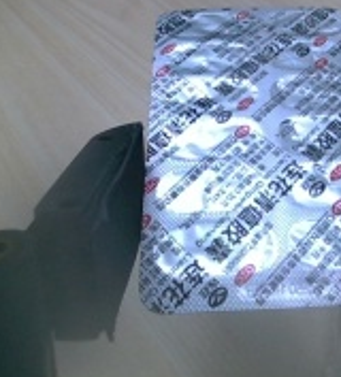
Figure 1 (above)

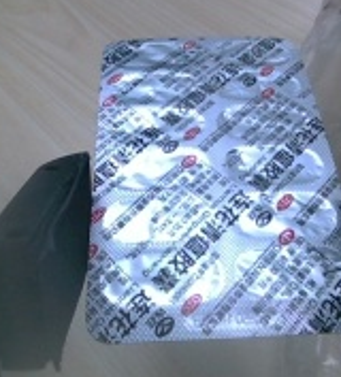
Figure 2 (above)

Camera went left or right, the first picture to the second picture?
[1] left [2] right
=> 2
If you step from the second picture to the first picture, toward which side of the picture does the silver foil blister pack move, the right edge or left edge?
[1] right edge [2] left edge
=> 1
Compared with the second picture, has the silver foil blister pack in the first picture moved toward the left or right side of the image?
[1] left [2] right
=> 2
